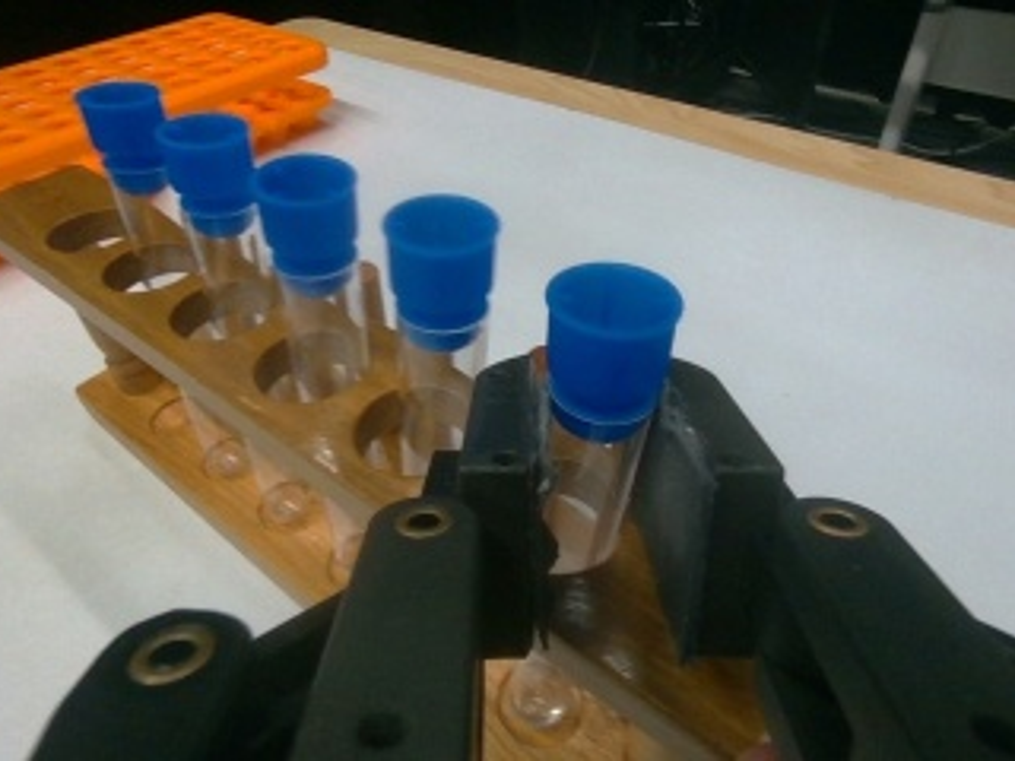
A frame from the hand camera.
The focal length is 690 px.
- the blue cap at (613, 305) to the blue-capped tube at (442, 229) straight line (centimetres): 3.2
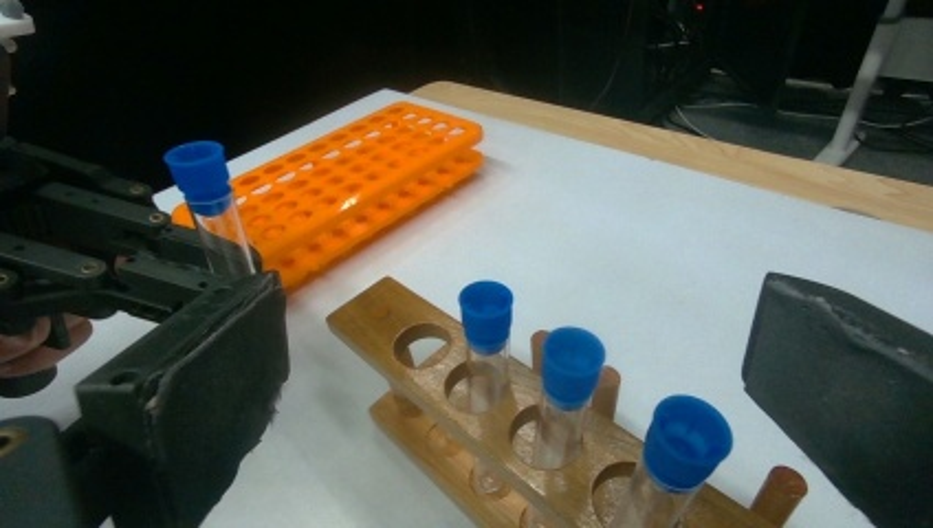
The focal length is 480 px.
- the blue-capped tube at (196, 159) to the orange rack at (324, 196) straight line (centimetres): 21.8
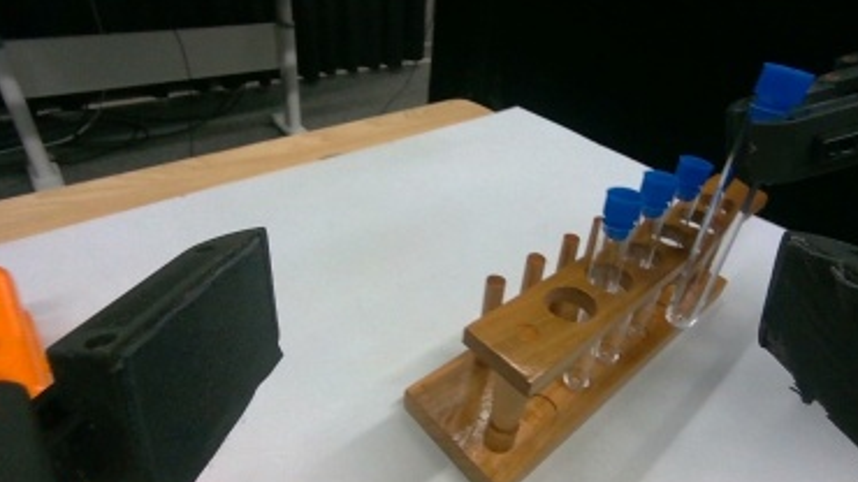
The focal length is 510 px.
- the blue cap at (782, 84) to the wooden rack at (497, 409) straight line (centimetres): 16.8
